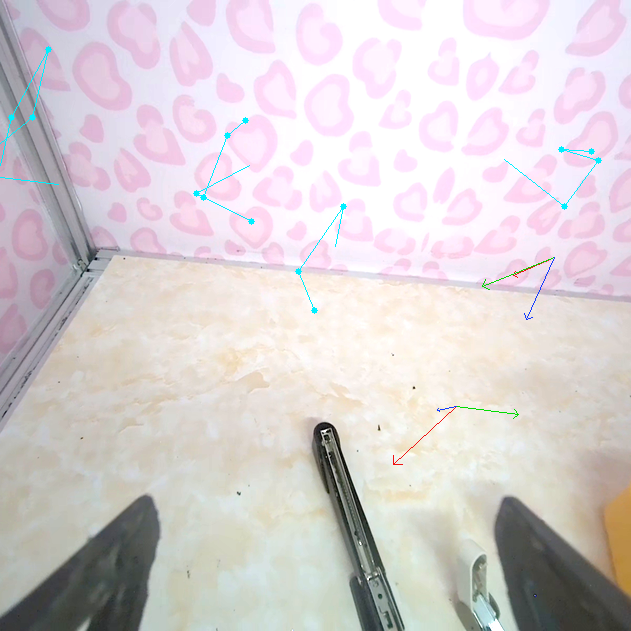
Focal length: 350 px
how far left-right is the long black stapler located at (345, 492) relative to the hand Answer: right by 2.5 centimeters
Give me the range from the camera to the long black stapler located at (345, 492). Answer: 35.7 centimeters
